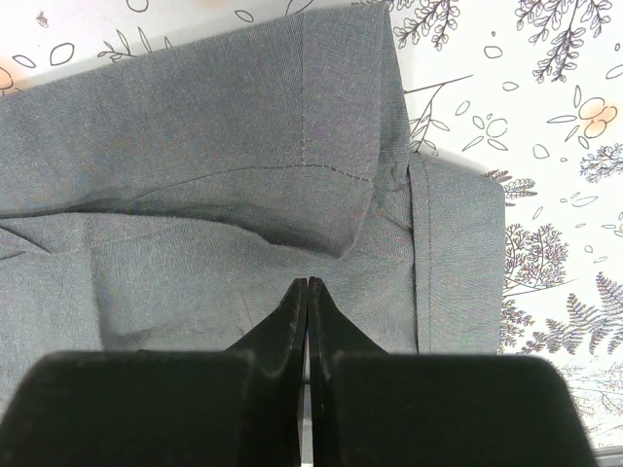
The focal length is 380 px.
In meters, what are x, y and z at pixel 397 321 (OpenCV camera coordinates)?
(0.043, 0.042, 0.191)

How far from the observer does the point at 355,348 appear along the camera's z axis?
3.17 inches

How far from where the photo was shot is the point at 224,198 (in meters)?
0.16

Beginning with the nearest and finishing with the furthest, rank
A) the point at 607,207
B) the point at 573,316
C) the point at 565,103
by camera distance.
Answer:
the point at 565,103 → the point at 607,207 → the point at 573,316

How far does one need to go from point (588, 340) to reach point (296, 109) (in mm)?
231

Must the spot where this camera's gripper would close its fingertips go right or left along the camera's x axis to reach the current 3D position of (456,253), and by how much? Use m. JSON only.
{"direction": "right", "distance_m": 0.066}

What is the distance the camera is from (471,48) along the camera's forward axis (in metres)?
0.13

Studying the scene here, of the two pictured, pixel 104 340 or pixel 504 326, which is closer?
pixel 104 340

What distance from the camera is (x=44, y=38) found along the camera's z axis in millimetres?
121

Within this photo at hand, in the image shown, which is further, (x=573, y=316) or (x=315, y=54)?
(x=573, y=316)

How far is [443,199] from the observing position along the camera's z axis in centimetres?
15.9

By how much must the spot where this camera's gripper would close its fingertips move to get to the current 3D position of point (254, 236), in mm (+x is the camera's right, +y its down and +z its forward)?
(-23, -20, 13)

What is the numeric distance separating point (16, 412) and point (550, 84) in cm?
17.3

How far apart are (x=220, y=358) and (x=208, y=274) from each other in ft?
0.46

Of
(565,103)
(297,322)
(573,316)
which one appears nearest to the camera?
(297,322)

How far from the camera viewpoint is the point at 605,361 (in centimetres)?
25.1

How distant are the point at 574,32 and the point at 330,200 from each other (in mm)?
103

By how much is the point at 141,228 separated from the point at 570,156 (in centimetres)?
18.2

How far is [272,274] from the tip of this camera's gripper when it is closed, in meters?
0.03

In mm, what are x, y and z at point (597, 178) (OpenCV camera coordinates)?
(126, -26, 166)

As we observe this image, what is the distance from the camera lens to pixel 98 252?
161mm

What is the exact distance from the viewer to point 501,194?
160 millimetres

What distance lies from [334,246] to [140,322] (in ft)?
0.33

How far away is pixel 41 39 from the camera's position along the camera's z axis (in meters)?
0.12

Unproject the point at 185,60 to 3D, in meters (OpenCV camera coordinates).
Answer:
(-0.042, -0.058, 0.125)

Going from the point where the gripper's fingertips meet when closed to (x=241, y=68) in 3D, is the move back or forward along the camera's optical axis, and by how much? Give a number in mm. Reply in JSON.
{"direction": "back", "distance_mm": 21}

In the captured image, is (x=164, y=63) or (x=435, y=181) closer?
(x=164, y=63)
